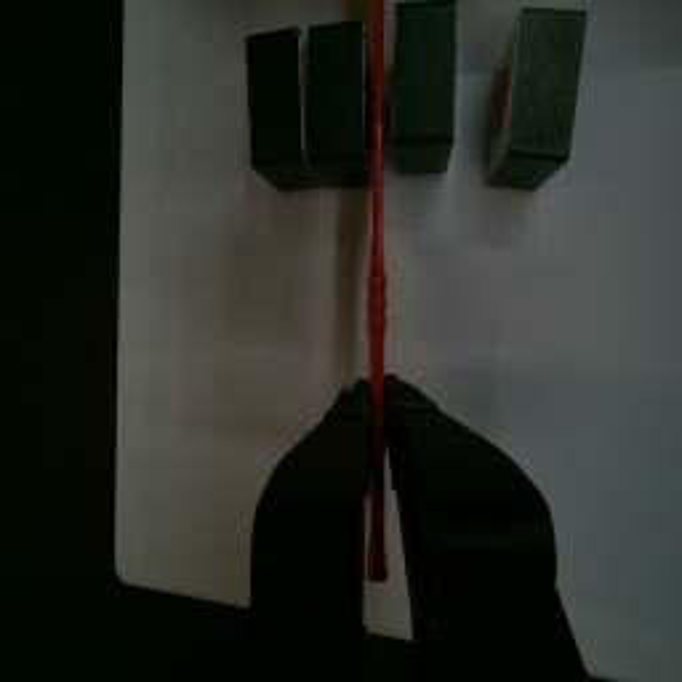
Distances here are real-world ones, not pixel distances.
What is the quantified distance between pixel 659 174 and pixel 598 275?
0.04 meters

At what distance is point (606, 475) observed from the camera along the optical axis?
172mm

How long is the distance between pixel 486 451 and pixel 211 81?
6.86 inches

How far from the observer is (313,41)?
143mm

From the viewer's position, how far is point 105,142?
0.20m

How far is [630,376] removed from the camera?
6.68 inches

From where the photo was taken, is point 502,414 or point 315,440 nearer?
point 315,440

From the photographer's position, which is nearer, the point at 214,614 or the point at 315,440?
the point at 315,440

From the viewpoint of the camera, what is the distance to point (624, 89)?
166 mm

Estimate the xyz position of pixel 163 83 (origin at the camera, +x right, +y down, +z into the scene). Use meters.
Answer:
(-0.085, -0.091, 0.194)

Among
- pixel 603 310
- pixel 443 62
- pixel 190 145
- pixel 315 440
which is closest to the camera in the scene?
pixel 315 440

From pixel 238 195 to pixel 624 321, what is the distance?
17.0 centimetres

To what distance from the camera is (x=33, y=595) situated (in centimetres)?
21.7

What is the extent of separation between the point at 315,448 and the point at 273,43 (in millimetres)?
110

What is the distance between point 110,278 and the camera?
0.20 meters

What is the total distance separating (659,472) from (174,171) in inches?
9.19

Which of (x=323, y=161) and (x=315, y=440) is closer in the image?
(x=315, y=440)

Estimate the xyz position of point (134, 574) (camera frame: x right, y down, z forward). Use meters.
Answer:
(-0.105, 0.087, 0.206)

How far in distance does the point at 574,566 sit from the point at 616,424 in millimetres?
48

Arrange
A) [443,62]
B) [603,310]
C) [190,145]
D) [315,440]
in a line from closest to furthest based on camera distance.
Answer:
[315,440], [443,62], [603,310], [190,145]

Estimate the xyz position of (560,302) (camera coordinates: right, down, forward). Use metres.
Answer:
(0.090, -0.012, 0.172)

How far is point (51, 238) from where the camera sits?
0.21 meters

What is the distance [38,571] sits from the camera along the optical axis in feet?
0.71
